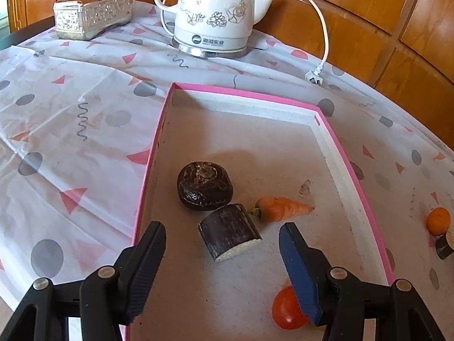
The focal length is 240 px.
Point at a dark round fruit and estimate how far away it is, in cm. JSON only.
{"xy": [204, 186], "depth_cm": 16.8}
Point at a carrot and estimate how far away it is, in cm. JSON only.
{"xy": [283, 208], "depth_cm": 17.3}
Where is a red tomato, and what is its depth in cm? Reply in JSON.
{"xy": [286, 309], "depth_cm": 11.9}
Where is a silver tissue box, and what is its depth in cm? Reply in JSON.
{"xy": [93, 11], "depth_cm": 35.7}
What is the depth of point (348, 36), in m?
0.389
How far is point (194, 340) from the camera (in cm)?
11.4
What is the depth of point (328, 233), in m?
0.187
